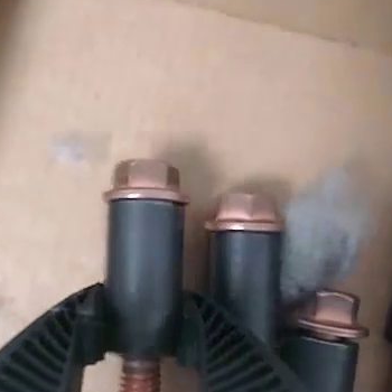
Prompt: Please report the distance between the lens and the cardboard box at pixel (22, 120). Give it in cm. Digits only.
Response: 13.9

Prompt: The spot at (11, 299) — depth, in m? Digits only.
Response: 0.133

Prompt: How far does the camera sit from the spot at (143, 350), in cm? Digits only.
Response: 10.8

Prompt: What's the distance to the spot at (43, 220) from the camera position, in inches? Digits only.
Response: 5.4

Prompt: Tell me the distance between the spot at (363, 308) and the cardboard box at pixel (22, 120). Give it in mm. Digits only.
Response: 106

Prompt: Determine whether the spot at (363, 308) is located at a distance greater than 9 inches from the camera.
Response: no

